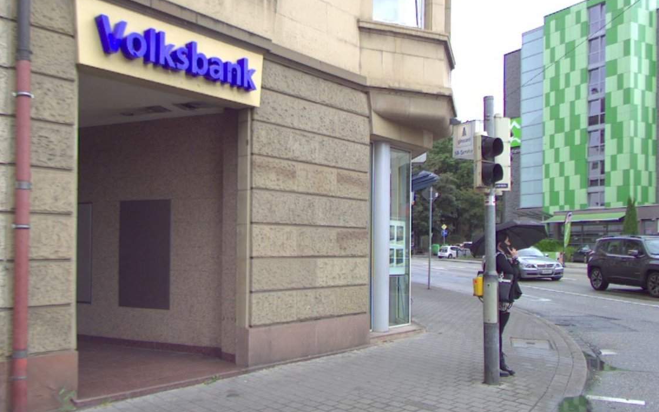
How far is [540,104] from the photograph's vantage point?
60.3 metres

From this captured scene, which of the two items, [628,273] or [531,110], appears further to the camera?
[531,110]

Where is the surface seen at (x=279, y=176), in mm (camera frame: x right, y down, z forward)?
(-620, -346, 7093)

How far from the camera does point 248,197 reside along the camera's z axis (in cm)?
678

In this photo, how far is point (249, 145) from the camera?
680 cm

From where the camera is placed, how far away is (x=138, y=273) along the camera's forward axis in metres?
7.62

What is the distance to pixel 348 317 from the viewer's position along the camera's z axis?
26.4ft

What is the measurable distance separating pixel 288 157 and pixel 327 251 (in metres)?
1.33

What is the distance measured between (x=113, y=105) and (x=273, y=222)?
7.97ft

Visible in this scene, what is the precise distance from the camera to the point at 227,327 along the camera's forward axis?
22.7 ft

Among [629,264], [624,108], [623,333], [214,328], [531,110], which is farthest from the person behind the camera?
[531,110]

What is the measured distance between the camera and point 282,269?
23.1 feet

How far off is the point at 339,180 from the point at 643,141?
52.1 meters

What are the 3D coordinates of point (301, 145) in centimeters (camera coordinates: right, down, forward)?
(-37, -72, 740)

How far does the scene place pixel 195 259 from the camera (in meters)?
7.37

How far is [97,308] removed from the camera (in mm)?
7817

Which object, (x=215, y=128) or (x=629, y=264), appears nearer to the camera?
(x=215, y=128)

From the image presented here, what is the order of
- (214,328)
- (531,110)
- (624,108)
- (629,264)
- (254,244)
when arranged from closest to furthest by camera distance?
(254,244) < (214,328) < (629,264) < (624,108) < (531,110)

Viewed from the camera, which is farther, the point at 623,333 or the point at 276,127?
the point at 623,333

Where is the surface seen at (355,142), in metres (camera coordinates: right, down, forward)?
(0.34, -0.84, 8.31)

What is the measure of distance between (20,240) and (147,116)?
3.54 m

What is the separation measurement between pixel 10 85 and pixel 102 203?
347 cm

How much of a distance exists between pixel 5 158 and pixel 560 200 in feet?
191
